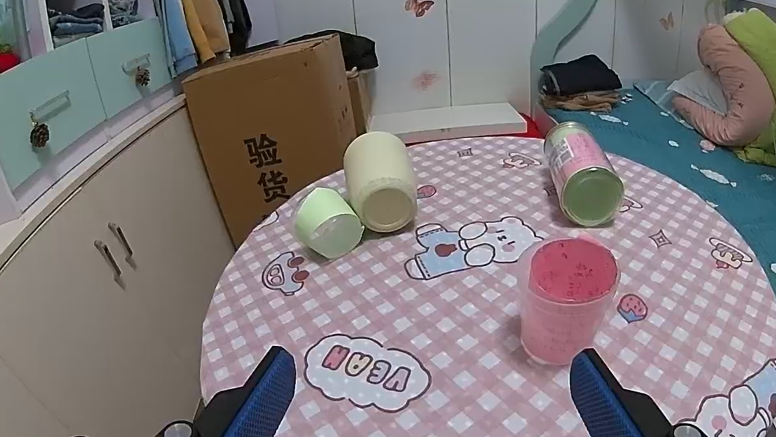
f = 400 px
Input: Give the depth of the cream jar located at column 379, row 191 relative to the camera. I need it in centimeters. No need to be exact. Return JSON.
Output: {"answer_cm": 38}
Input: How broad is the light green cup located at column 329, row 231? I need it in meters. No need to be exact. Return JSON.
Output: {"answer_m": 0.07}
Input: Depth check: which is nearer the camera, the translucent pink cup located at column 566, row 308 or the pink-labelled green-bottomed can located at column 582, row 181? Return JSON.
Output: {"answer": "translucent pink cup"}
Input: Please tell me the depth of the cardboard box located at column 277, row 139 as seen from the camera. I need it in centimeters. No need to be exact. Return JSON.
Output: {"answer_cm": 107}
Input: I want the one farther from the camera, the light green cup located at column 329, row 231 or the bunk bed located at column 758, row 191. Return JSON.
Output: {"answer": "bunk bed"}
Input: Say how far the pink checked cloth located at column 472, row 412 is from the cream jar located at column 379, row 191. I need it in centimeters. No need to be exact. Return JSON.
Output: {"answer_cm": 22}
